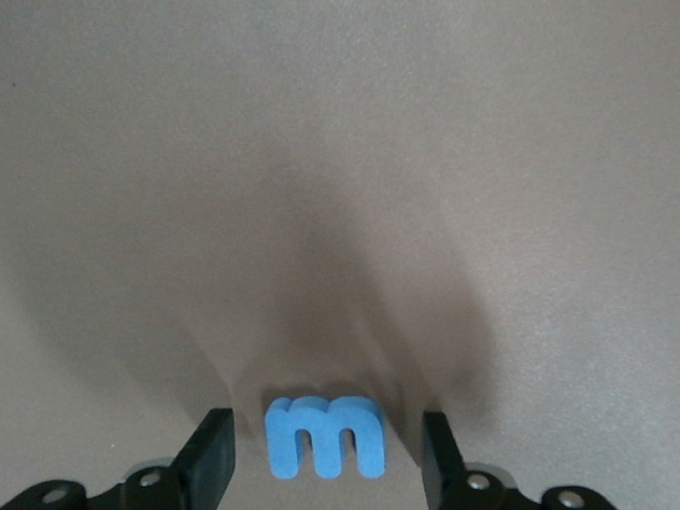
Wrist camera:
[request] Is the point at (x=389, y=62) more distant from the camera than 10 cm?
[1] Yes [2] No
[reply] [1] Yes
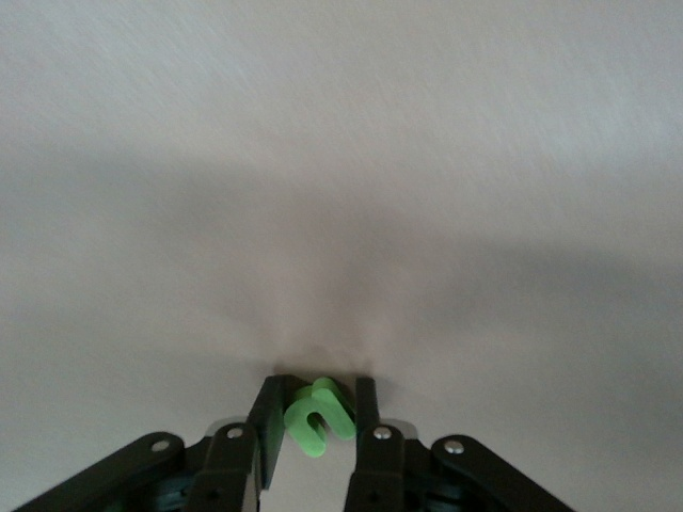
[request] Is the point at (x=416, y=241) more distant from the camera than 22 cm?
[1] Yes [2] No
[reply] [2] No
